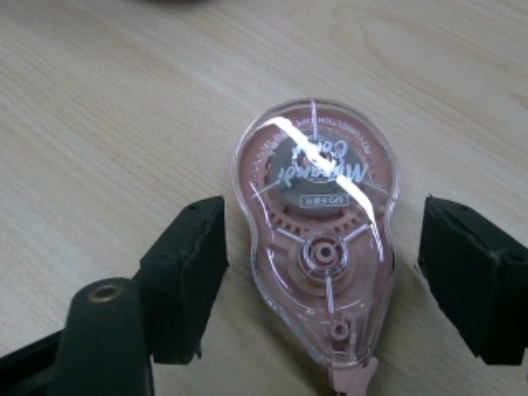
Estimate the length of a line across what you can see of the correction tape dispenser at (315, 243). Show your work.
Real span ≈ 6.6 cm
Edges: (315, 99), (315, 360)
Apparent span = 360 − 99 = 261 px
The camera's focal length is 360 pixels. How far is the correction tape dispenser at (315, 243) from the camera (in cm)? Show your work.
Depth = focal length × real span ÷ apparent span = 360 × 6.6 ÷ 261 = 9.1 cm
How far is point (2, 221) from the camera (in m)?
0.113
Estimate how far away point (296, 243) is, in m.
0.086
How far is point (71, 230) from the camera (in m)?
0.113
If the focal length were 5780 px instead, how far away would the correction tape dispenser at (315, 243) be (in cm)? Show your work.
Depth = focal length × real span ÷ apparent span = 5780 × 6.6 ÷ 261 = 146.2 cm
